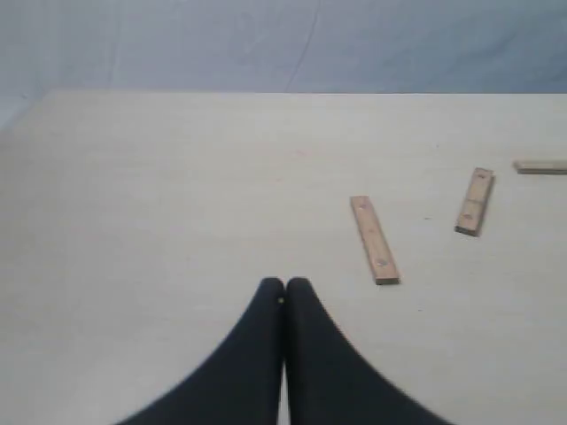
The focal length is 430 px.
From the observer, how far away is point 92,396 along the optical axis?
0.278m

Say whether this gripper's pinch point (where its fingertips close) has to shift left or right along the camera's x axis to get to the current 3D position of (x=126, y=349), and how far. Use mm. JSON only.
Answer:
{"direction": "left", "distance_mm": 110}

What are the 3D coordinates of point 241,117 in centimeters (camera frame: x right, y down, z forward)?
(-5.7, -10.6, 61.0)

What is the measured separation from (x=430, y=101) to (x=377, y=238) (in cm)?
32.7

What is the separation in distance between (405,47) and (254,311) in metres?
0.771

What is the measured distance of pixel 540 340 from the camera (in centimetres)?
30.3

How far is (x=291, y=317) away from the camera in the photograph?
94 mm

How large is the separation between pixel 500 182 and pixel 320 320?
1.411 ft

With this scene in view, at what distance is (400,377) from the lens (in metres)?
0.283

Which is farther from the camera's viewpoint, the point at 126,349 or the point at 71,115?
the point at 71,115

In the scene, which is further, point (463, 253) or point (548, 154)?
point (548, 154)

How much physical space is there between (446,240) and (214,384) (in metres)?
0.357

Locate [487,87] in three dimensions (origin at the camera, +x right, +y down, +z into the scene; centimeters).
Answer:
(38.0, -19.5, 81.3)

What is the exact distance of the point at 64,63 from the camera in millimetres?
719

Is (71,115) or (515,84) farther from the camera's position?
(515,84)

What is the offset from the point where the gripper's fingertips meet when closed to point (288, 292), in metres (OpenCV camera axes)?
(0.000, -0.008, -0.014)

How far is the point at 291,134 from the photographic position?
56.4 cm

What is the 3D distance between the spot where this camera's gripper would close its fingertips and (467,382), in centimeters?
21.6

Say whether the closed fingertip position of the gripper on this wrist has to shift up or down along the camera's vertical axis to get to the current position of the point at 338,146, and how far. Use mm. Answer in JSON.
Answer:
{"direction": "up", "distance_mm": 89}

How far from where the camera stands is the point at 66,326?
12.71 inches

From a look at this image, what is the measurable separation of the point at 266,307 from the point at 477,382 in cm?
24.2

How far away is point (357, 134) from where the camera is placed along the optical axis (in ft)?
1.834

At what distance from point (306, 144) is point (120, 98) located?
1.049 ft

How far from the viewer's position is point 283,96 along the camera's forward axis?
66.9 cm

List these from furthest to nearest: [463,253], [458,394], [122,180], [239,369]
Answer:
[122,180] > [463,253] > [458,394] > [239,369]

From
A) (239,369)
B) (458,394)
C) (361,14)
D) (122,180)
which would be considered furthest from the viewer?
(361,14)

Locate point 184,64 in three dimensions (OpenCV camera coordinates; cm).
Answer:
(-16.8, -22.3, 75.7)
